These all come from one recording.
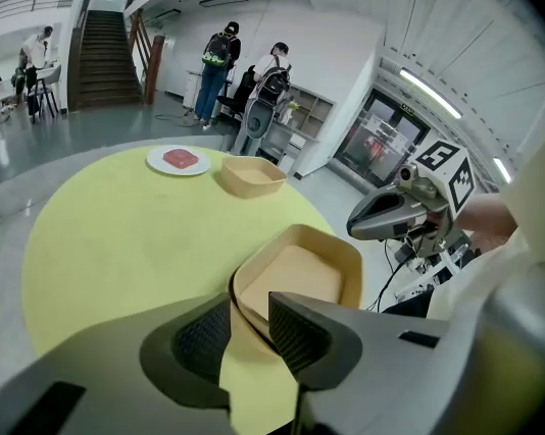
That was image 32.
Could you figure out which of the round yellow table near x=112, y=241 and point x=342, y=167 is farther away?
point x=342, y=167
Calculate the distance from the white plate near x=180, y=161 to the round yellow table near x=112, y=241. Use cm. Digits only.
22
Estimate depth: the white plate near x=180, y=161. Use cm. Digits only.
30
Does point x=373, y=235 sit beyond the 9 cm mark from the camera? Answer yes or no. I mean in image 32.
yes
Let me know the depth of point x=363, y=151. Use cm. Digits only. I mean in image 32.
399
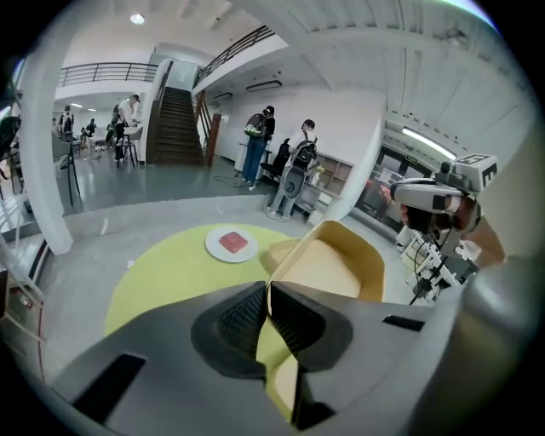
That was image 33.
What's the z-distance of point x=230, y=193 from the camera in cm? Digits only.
183
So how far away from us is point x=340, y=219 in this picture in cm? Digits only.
315
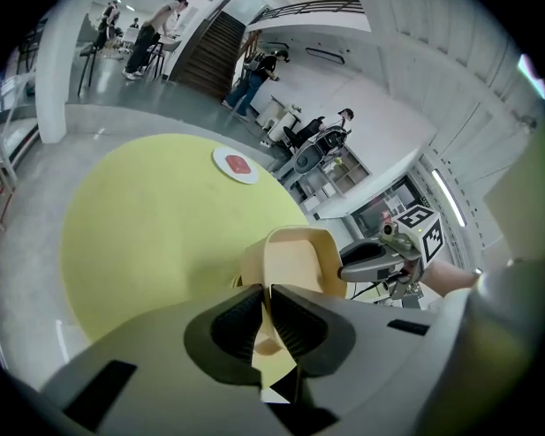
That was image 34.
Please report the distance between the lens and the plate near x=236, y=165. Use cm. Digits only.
35
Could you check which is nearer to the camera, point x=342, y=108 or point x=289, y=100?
point x=342, y=108
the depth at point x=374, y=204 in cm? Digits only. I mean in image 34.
386
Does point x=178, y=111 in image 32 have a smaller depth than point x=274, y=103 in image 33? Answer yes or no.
yes
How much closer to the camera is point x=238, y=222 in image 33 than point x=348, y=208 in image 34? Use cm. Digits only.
138
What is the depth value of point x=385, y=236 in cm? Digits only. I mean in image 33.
312
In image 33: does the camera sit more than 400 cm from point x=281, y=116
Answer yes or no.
no
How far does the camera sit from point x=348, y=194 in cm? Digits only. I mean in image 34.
208
